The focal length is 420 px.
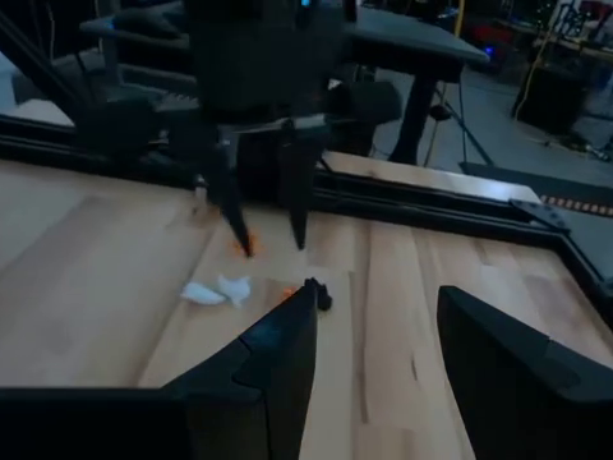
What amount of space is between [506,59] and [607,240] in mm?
3412

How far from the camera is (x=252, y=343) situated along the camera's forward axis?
7.3 centimetres

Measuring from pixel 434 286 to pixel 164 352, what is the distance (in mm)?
243

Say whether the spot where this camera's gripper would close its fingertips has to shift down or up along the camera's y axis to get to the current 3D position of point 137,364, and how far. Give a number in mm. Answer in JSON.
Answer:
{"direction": "down", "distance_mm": 69}

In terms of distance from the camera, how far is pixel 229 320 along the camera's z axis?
319 mm

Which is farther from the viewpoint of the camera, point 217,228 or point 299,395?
point 217,228

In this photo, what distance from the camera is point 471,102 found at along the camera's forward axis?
14.629 ft

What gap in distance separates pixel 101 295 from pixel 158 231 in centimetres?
9.1

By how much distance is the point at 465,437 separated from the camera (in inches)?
10.28

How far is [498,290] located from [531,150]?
3589mm

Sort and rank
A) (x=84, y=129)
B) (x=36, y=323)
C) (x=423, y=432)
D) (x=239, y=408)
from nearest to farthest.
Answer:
(x=239, y=408), (x=84, y=129), (x=423, y=432), (x=36, y=323)

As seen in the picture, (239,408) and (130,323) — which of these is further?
(130,323)

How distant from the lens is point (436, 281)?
0.396 metres

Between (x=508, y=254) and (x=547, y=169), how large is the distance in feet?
10.408

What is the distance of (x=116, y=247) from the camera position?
0.373 meters

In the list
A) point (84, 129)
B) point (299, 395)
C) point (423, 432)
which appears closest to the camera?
point (299, 395)

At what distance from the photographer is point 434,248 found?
443 millimetres

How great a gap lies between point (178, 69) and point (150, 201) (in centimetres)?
45.9

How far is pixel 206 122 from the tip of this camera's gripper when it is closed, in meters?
0.174

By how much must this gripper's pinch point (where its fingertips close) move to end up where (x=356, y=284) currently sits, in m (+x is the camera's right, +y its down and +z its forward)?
(0.028, 0.031, 0.268)

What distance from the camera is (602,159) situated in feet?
11.627

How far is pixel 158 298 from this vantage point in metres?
0.329

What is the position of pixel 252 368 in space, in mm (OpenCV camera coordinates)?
(-8, 21, 63)

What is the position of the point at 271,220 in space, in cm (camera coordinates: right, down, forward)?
(-3.6, -1.0, 44.4)

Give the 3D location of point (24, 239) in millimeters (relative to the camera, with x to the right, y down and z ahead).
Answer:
(-237, 8, 364)

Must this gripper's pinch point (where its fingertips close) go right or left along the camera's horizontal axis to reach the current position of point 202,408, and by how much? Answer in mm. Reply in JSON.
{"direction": "left", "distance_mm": 28}

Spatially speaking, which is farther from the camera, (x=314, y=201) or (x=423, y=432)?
(x=314, y=201)
